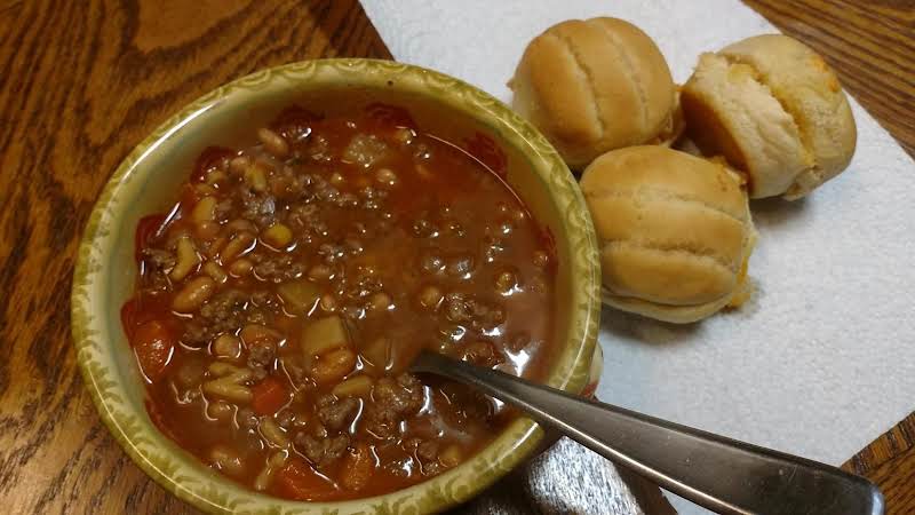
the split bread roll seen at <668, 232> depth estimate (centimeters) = 28.8
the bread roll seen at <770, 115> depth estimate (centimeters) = 30.3
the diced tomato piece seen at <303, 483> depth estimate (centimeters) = 24.8
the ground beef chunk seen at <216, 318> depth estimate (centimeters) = 26.5
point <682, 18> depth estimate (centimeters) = 35.0
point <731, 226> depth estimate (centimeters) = 29.2
